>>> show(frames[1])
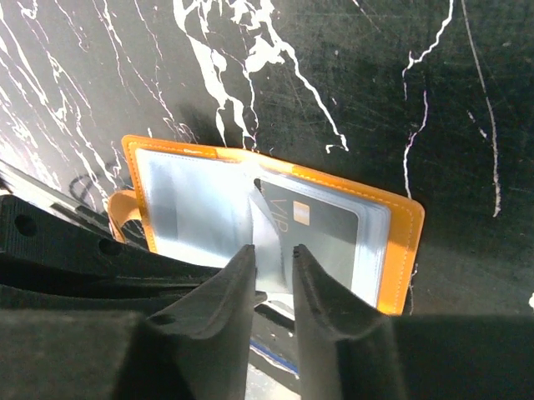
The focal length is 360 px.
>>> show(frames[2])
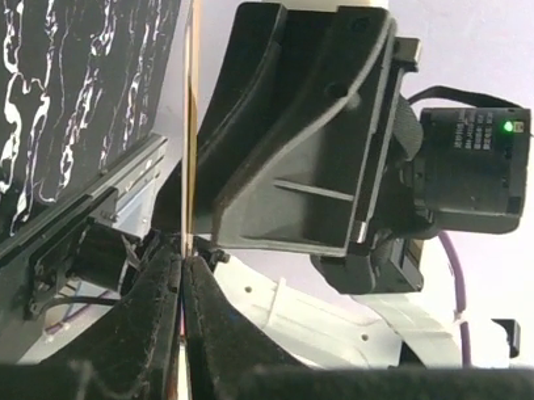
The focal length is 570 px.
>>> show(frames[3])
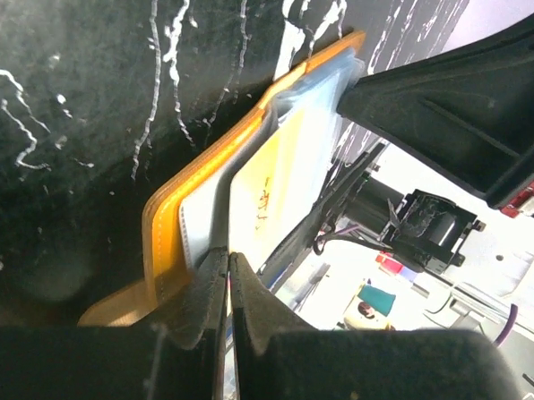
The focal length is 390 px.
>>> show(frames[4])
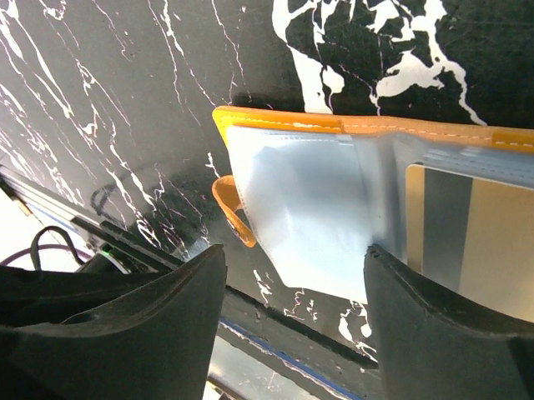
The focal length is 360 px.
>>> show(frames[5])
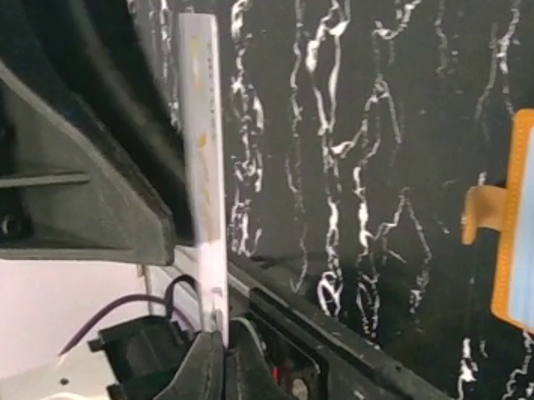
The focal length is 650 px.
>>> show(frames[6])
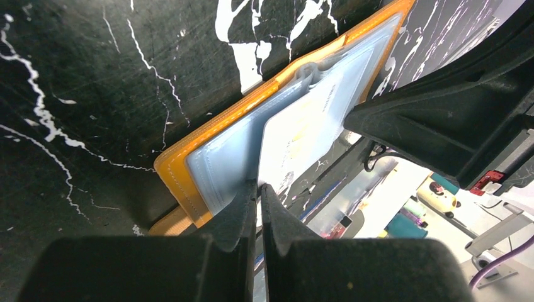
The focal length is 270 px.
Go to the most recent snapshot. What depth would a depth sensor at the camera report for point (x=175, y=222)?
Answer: 13 centimeters
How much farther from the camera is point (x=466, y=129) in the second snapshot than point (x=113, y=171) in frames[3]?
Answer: 21 centimeters
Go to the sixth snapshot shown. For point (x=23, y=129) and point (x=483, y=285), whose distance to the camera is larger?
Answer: point (x=483, y=285)
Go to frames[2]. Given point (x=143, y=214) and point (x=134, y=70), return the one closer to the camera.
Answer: point (x=134, y=70)
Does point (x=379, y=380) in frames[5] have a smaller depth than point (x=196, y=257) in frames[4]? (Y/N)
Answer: N
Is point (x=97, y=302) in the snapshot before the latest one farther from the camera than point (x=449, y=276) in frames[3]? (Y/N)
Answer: Y
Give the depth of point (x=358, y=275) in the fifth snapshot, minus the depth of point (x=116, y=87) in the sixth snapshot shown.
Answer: 37 centimeters
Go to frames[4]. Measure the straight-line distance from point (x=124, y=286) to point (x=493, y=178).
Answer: 14 centimeters
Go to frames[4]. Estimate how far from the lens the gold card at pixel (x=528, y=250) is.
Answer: 9 centimeters
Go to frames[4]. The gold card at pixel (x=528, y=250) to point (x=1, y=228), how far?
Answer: 74 centimeters
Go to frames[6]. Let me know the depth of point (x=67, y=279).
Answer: 3 centimeters
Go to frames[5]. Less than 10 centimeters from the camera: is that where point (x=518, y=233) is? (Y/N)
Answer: N
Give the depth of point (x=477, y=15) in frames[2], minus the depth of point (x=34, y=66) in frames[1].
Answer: 43 centimeters
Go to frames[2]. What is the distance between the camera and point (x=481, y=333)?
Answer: 47 centimeters
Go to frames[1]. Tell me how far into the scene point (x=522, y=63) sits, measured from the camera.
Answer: 9 centimeters
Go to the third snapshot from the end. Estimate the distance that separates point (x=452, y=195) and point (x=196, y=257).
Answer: 8 centimeters
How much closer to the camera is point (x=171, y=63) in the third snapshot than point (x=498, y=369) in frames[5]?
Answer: 26 centimeters
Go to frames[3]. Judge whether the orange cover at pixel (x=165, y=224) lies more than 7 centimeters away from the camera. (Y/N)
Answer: Y
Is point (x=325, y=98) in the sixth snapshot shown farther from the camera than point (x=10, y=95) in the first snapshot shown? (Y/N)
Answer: N
